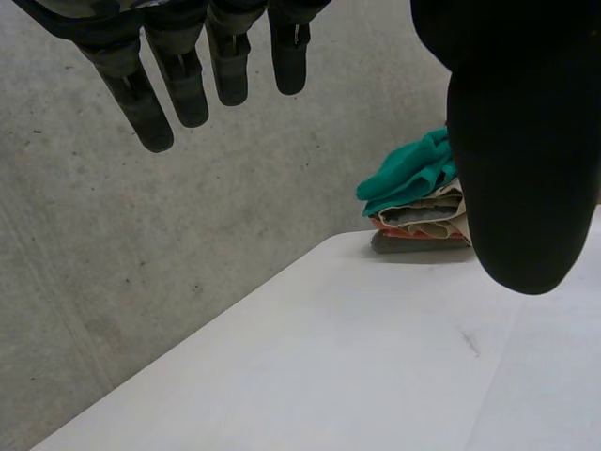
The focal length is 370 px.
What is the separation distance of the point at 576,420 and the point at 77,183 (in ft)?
2.287

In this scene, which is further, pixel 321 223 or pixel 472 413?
pixel 321 223

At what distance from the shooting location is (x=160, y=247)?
0.690m

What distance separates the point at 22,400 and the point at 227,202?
1.572 feet

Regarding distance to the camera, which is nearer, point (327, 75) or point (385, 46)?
point (327, 75)

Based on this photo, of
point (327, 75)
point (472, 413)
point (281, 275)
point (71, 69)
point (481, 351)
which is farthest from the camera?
point (327, 75)

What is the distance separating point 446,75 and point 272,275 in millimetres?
1426

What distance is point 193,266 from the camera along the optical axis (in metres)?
0.735

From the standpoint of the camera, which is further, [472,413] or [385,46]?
[385,46]

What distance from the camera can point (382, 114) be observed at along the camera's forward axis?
129.5cm

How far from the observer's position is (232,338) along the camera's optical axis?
24.82 inches

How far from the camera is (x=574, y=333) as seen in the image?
368 millimetres

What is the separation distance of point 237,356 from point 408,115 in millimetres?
1195

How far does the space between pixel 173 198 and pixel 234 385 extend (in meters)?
0.385

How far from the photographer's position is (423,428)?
0.324 m

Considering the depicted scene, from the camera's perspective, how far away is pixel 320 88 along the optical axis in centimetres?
106.5

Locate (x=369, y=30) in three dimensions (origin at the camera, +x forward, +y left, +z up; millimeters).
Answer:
(1286, -239, 696)

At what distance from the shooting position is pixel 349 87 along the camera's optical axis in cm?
116.9

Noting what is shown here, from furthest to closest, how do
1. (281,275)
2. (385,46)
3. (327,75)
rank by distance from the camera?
(385,46) → (327,75) → (281,275)

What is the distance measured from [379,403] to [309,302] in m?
0.303

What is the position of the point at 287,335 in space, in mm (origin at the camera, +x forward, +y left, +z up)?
(570, 21, -166)

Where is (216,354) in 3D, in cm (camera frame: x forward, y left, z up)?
(59.4, 13.7, -20.4)

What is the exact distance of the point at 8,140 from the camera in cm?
54.0
